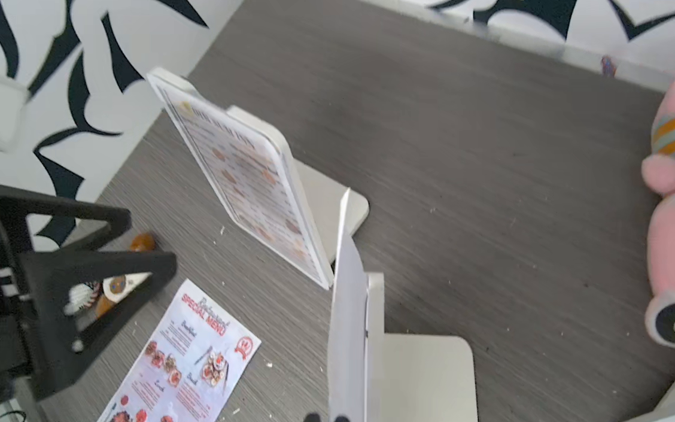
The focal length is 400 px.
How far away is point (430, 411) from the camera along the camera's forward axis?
375 millimetres

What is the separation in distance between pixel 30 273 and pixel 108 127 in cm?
57.0

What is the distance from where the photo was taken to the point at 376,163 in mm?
493

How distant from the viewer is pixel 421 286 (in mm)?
419

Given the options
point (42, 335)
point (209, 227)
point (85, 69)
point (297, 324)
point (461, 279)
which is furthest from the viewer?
point (85, 69)

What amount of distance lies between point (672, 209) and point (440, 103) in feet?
0.852

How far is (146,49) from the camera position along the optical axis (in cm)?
66.5

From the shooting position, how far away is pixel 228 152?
351mm

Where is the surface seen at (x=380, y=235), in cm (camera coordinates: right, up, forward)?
(4.9, -2.6, 45.6)

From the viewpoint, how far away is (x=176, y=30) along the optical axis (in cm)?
68.9

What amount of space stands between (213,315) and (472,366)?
0.301 meters

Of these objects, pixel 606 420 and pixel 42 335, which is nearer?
pixel 42 335

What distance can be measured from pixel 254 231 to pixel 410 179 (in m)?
0.197

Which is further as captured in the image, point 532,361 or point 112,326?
point 532,361

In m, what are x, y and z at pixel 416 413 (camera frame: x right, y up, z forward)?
(0.074, -0.177, 0.379)

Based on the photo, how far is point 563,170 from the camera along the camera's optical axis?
411 millimetres

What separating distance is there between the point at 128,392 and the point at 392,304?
0.343m

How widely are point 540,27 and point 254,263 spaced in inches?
17.45

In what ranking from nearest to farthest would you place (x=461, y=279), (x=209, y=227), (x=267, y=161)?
1. (x=267, y=161)
2. (x=461, y=279)
3. (x=209, y=227)

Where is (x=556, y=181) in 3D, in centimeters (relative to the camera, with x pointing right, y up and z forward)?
(22.4, 2.9, 40.9)

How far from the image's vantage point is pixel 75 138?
642 millimetres

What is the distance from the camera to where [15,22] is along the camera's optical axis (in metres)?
0.525

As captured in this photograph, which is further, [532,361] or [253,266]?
[253,266]
